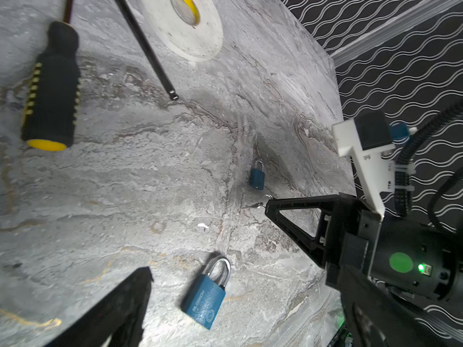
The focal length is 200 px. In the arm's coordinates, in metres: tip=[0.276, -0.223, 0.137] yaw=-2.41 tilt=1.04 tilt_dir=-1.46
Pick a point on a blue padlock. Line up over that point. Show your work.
Blue padlock: at (201, 305)
Spot straight below the gripper: (144, 257)
Offset right in the image ≈ 0.055 m
Offset up in the image ≈ -0.044 m
Image right, in the arm's axes = (cos(yaw), sin(yaw)) = (cos(-2.41), sin(-2.41)) = (-0.744, -0.668)
Image up, in the arm's axes = (-sin(yaw), cos(yaw)) = (0.668, -0.744)
Move = offset right × image right + offset up × image up = 0.055 × (-0.744, -0.668) + (-0.044) × (0.668, -0.744) = (-0.070, -0.004) m
New position = tip + move = (0.276, -0.223) + (-0.070, -0.004) = (0.206, -0.227) m
Length of the move = √((-0.070)² + (-0.004)²) = 0.070 m
Lined up already (within 0.02 m)? 0.070 ≥ 0.02, so no
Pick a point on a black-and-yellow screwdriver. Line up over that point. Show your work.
Black-and-yellow screwdriver: at (50, 109)
Spot straight below the gripper: (144, 257)
Offset right in the image ≈ -0.084 m
Offset up in the image ≈ 0.091 m
Image right, in the arm's axes = (cos(yaw), sin(yaw)) = (cos(-2.41), sin(-2.41)) = (-0.744, -0.668)
Image up, in the arm's axes = (-sin(yaw), cos(yaw)) = (0.668, -0.744)
Move = offset right × image right + offset up × image up = -0.084 × (-0.744, -0.668) + 0.091 × (0.668, -0.744) = (0.123, -0.012) m
New position = tip + move = (0.276, -0.223) + (0.123, -0.012) = (0.399, -0.235) m
Length of the move = √(0.123² + (-0.012)²) = 0.124 m
Lined up already (within 0.02 m)? 0.124 ≥ 0.02, so no
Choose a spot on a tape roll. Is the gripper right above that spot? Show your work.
Tape roll: at (185, 23)
Spot straight below the gripper: (144, 257)
Offset right in the image ≈ 0.005 m
Offset up in the image ≈ 0.251 m
Image right, in the arm's axes = (cos(yaw), sin(yaw)) = (cos(-2.41), sin(-2.41)) = (-0.744, -0.668)
Image up, in the arm's axes = (-sin(yaw), cos(yaw)) = (0.668, -0.744)
Move = offset right × image right + offset up × image up = 0.005 × (-0.744, -0.668) + 0.251 × (0.668, -0.744) = (0.164, -0.190) m
New position = tip + move = (0.276, -0.223) + (0.164, -0.190) = (0.440, -0.413) m
Length of the move = √(0.164² + (-0.190)²) = 0.251 m
Lined up (within 0.02 m)? 0.251 ≥ 0.02, so no
